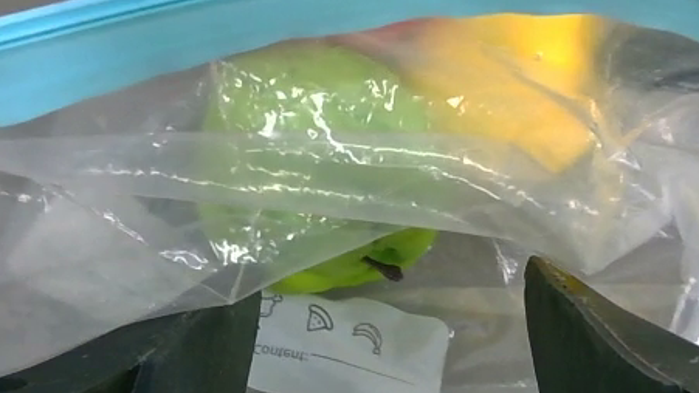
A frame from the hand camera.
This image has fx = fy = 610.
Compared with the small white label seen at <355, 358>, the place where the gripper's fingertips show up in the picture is higher.
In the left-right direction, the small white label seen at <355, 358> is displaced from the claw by 1 centimeter to the left.
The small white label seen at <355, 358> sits 19 centimeters from the camera.
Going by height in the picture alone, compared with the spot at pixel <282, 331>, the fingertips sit higher.
